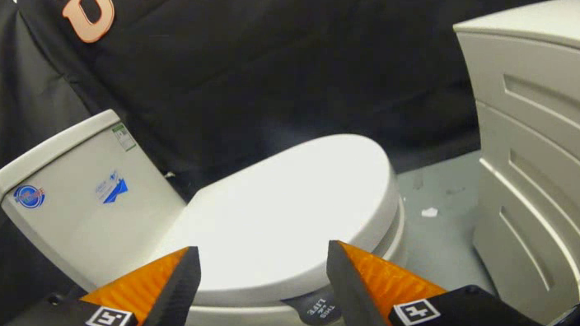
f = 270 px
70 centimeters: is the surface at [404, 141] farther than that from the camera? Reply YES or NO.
YES.

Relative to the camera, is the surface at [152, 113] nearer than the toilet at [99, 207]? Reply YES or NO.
NO.

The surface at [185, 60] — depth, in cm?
About 104.4 centimeters.

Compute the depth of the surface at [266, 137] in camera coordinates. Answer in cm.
128.6 centimeters from the camera.

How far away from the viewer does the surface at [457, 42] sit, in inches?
That's 34.4 inches.

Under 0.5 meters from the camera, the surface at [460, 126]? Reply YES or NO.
NO.

